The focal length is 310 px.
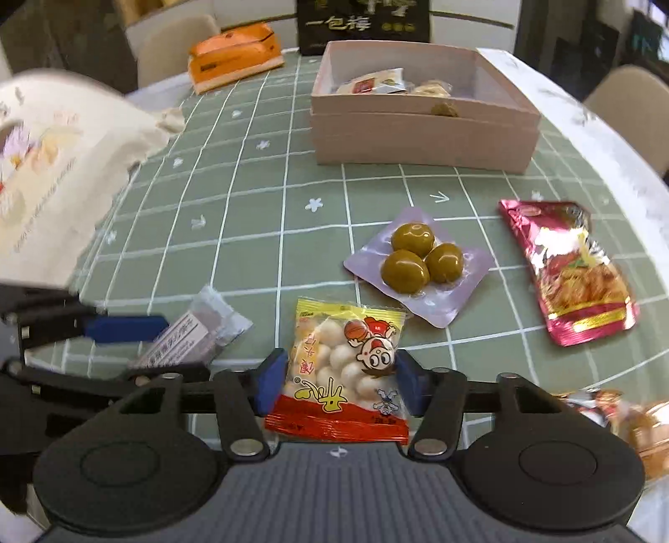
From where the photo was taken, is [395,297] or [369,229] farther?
[369,229]

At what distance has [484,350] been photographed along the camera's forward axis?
0.16 meters

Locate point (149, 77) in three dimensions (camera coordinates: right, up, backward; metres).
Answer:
(-0.750, 0.814, -0.868)

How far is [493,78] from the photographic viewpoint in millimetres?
268

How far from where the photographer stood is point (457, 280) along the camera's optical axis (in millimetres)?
188

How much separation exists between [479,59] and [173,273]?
0.42m

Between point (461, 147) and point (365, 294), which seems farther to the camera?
point (461, 147)

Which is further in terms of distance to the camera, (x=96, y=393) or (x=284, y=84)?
(x=284, y=84)

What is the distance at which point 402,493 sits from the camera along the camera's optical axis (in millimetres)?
44

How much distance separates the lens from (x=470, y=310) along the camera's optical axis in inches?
7.04

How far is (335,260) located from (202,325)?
3.73 inches

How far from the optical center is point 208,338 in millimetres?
170

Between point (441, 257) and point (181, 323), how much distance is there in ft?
0.54

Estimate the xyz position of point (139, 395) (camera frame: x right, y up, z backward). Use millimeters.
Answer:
(-55, -31, -69)

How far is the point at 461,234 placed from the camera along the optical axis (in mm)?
211

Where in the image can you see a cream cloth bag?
[50, 175]

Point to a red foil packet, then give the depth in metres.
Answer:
[573, 271], 0.172 metres

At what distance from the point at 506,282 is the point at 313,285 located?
0.420 ft

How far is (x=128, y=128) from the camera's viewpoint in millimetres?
279
